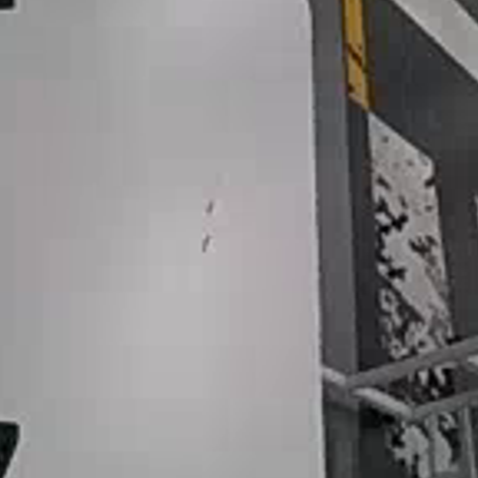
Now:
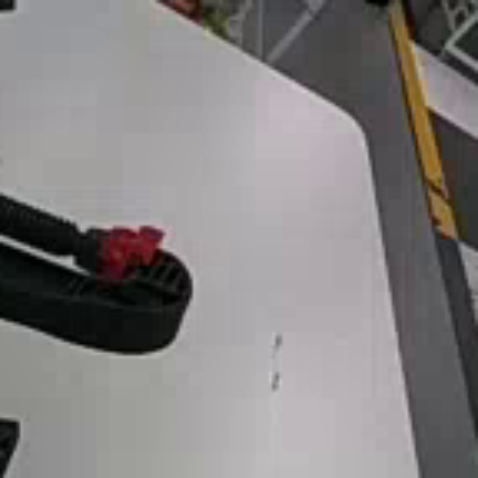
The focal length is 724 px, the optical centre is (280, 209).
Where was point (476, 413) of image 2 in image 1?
[358, 273]
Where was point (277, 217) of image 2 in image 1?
[219, 82]
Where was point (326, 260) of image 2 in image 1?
[261, 131]
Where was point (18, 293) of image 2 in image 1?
moved
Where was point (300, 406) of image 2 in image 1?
[225, 269]
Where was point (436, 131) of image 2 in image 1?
out of view
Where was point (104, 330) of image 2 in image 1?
moved
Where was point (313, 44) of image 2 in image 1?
out of view
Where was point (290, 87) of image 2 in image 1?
out of view
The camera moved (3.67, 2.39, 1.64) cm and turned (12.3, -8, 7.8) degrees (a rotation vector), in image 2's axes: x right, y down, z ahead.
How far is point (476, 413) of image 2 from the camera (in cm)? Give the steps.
Same point in image 1: (358, 273)
Lens distortion: small
Without the rotation = (358, 273) rotated by (-12.3, 8, -7.8) degrees = (488, 419)
Disparity in x = 488 - 476 = 12 px
Pixels from centre = 488 - 280 = 208 px
Depth = (focal length * move right - pixels from centre * move ahead) / disparity = (724 * 3.67 - 208 * 1.64) / 12 = (2657.08 - 341.12) / 12 = 2315.96 / 12 = 193.0 cm
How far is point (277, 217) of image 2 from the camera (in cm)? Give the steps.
Same point in image 1: (219, 82)
Lens distortion: small
Without the rotation = (219, 82) rotated by (-12.3, 8, -7.8) degrees = (315, 241)
Disparity in x = 315 - 277 = 38 px
Pixels from centre = 315 - 280 = 35 px
Depth = (focal length * move right - pixels from centre * move ahead) / disparity = (724 * 3.67 - 35 * 1.64) / 38 = (2657.08 - 57.4) / 38 = 2599.68 / 38 = 68.4 cm
